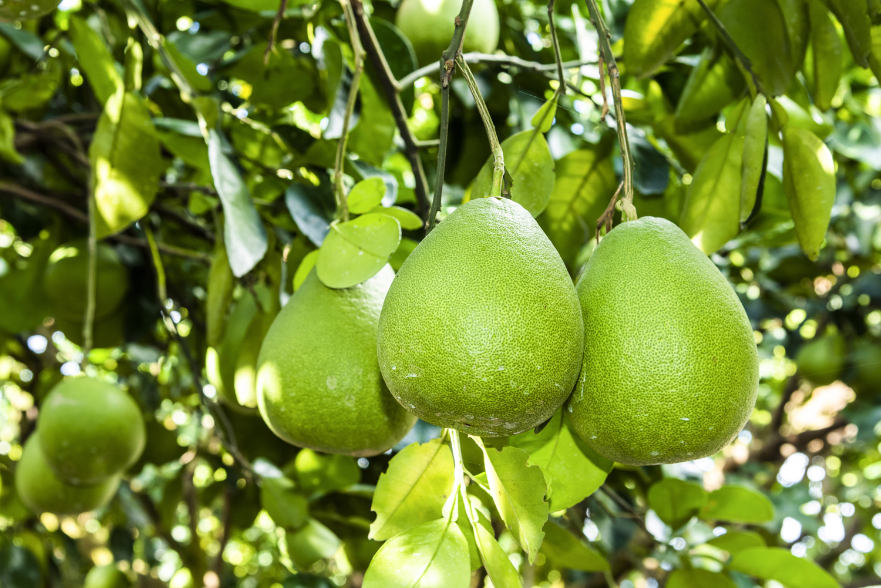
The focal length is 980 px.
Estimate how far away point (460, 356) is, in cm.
57.9
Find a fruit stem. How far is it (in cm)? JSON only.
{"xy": [487, 127], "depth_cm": 62.2}
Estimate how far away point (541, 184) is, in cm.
76.6
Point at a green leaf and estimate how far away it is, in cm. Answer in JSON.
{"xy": [124, 163], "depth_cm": 95.7}
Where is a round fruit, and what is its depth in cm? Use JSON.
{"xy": [660, 349], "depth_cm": 60.3}
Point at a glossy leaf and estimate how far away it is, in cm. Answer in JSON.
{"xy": [236, 210], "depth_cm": 80.8}
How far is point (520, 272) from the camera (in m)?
0.597
